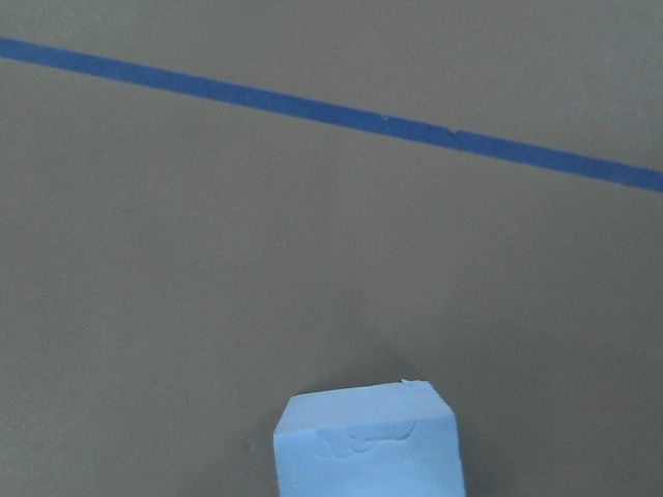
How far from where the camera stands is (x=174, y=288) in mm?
223

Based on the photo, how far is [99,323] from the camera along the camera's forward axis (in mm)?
222

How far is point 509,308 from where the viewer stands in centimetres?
21.9

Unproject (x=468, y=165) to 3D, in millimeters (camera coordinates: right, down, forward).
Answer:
(64, -40, 225)

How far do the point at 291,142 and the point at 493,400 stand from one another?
150mm

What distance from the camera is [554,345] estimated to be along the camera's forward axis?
8.57 inches

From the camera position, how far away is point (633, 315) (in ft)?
0.716

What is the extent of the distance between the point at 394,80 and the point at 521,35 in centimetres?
6.5

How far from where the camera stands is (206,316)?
221 mm

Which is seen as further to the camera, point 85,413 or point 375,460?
point 85,413

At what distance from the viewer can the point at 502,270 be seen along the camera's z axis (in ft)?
0.724

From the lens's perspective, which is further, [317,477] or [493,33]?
[493,33]

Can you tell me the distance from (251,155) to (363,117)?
5.6cm

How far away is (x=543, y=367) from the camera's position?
0.217 metres

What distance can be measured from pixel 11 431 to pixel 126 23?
0.654 feet

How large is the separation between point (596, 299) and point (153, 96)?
22.7 cm

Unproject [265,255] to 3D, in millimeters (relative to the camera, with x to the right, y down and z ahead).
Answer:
(-31, 2, 223)

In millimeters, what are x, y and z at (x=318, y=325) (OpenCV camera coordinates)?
(-6, 34, 220)

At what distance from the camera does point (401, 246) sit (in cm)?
22.2

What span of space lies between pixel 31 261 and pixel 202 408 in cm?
10.6
